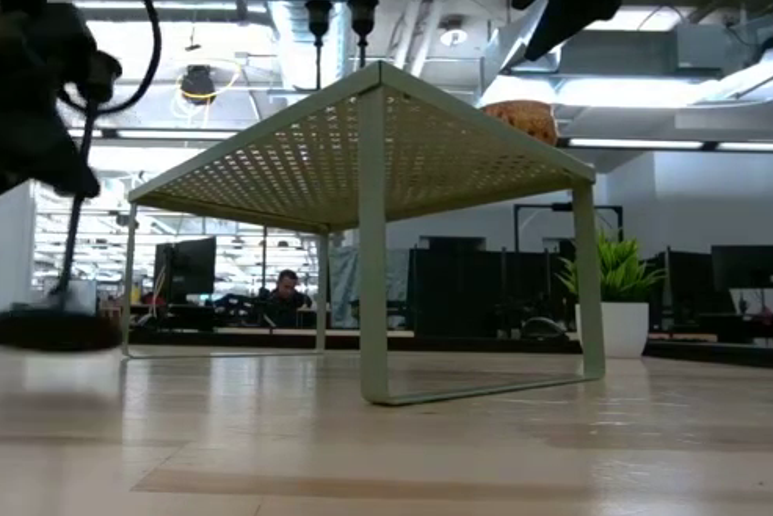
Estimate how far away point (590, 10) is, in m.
0.436
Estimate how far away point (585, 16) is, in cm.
43.7
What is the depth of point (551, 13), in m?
0.449
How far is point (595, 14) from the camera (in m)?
0.441
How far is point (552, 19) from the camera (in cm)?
44.7
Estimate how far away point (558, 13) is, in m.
0.446
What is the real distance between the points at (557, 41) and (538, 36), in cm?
1.6
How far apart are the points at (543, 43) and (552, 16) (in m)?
0.026
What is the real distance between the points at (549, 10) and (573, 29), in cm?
2.8
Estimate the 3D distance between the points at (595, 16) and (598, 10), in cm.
0.7
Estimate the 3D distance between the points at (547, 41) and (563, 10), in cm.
3.1
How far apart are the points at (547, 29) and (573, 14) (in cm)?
2.2
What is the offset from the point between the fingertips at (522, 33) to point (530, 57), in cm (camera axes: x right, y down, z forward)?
2.0, 0.5, 3.3
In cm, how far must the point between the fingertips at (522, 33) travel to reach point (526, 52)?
3.9
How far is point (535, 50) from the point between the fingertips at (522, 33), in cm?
3.9
